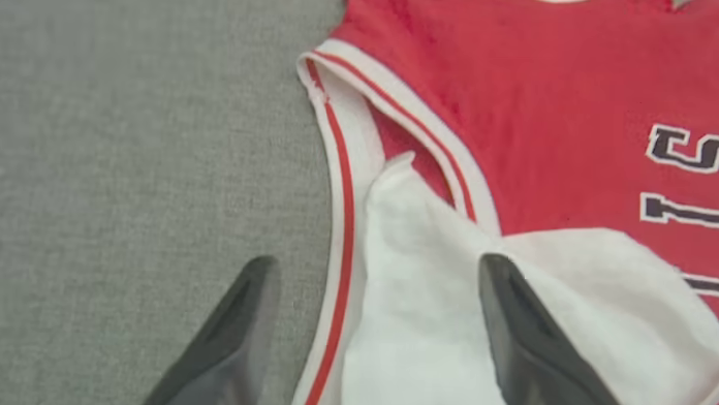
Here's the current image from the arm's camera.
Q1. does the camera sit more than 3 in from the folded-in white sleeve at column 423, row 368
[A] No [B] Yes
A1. B

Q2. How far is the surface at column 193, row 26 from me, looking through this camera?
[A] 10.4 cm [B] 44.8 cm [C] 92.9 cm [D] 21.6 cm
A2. D

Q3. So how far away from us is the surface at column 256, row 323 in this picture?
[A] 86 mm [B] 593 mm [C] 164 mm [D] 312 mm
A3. A

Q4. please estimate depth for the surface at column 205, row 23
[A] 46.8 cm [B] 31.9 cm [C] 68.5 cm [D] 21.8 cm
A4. D

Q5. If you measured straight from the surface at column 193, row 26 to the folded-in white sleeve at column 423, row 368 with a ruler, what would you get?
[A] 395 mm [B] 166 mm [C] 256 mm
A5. B

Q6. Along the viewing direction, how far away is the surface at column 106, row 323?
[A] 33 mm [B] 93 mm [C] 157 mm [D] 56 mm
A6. C

